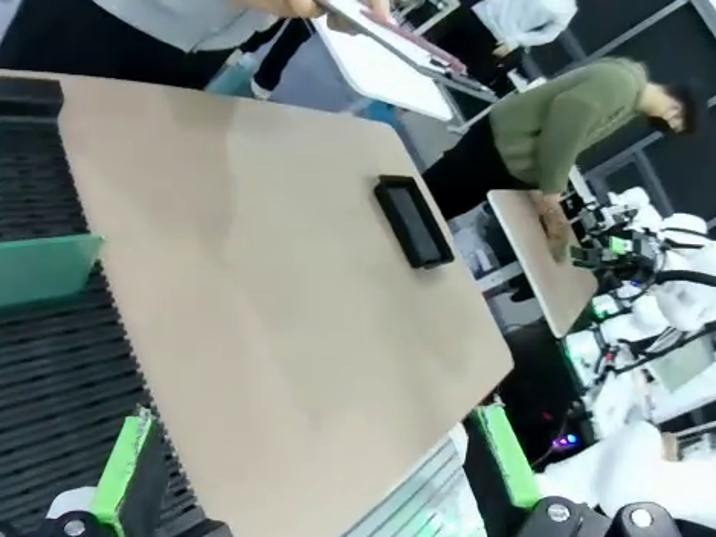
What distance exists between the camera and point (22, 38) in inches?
25.23

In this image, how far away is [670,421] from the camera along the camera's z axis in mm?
4358

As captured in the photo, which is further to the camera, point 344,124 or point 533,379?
point 533,379

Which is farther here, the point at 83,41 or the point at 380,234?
the point at 380,234

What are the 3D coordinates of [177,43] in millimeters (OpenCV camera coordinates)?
(-250, -319, 707)

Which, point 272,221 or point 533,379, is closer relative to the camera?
point 272,221

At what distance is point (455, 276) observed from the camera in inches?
43.08

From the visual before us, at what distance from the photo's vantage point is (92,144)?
1.764ft

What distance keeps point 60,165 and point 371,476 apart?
1.627 feet

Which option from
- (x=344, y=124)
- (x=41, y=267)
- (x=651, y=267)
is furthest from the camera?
(x=344, y=124)

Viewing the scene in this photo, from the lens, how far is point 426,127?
4145 millimetres

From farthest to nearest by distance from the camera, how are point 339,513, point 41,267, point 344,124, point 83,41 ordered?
point 344,124 > point 83,41 > point 339,513 > point 41,267

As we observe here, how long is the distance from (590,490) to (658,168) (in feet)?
13.767

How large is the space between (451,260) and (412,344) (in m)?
0.249

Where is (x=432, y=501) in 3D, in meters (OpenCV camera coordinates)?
(0.140, 0.419, 0.936)

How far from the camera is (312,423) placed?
610 mm

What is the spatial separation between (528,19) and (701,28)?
2.320 meters

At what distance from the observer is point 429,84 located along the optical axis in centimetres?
166.5

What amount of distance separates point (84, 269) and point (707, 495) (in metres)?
0.919

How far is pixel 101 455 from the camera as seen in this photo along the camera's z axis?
0.377 metres

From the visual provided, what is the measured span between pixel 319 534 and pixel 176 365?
23.5 centimetres

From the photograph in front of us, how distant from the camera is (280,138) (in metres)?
0.832

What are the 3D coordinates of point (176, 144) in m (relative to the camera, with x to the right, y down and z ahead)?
(-0.222, -0.154, 0.643)
